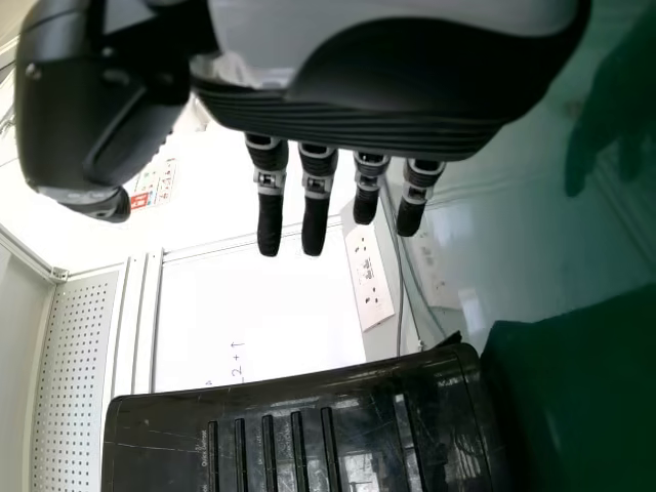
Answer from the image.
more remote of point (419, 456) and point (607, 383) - point (419, 456)
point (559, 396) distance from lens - 13.6 cm
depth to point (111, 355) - 87.9 cm
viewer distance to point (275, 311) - 89.8 cm
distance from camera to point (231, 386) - 23.1 cm
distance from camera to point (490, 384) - 20.5 cm
